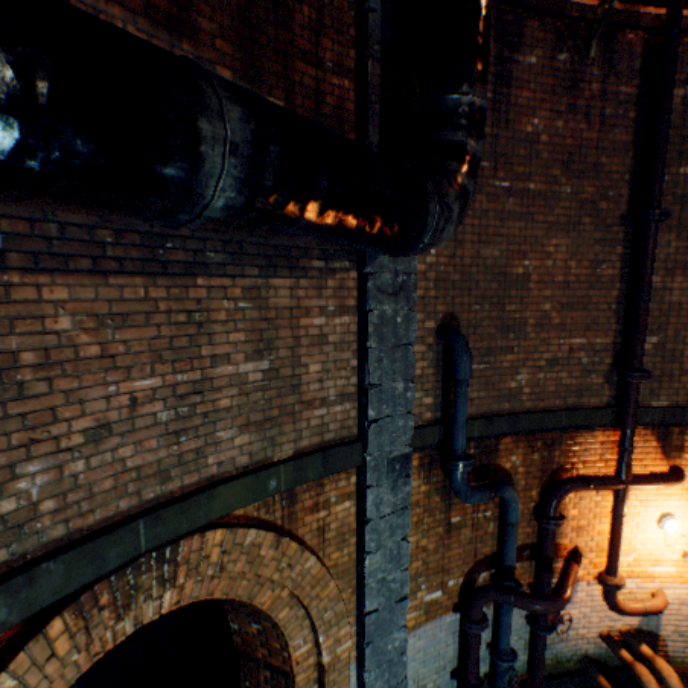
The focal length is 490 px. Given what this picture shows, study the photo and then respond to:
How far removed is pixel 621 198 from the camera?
638 cm

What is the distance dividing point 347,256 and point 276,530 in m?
2.81

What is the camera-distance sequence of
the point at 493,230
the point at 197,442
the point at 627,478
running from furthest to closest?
1. the point at 627,478
2. the point at 493,230
3. the point at 197,442

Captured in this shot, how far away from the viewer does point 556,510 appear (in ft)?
20.8

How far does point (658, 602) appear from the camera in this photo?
264 inches

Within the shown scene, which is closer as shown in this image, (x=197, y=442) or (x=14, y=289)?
(x=14, y=289)

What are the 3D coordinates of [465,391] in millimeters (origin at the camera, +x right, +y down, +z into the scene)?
(1384, 559, 5478)

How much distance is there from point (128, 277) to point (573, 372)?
561 centimetres

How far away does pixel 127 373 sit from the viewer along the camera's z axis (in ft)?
11.3

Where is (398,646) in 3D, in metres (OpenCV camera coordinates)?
(0.67, 3.73, 5.67)

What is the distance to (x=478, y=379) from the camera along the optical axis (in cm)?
612

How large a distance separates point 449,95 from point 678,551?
719 centimetres

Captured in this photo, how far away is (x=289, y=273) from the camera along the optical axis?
15.0 ft

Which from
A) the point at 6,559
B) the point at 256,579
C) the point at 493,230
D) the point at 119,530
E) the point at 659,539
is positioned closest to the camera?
the point at 6,559

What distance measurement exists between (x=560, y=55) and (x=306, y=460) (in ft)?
18.3

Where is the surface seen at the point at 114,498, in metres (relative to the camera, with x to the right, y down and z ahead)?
(-1.60, 1.09, 3.38)

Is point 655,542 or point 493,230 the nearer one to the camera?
point 493,230

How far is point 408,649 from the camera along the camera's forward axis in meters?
6.05

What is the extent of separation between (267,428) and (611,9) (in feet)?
19.7

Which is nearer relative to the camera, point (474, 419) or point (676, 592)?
point (474, 419)

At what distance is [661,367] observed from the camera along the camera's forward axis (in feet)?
21.8

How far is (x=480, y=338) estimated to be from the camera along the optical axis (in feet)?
19.9

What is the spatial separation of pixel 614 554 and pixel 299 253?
19.7 feet
